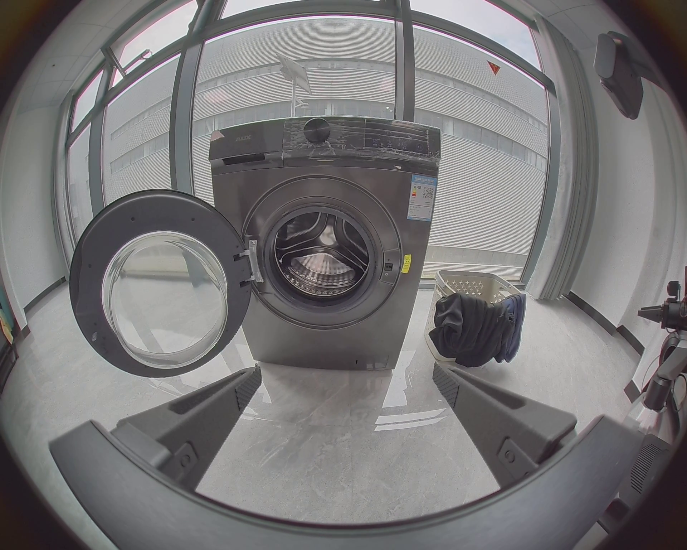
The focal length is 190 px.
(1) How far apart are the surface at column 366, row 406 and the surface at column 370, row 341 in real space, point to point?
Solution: roughly 236 mm
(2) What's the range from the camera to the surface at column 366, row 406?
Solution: roughly 565 mm
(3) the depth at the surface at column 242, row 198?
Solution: roughly 422 mm
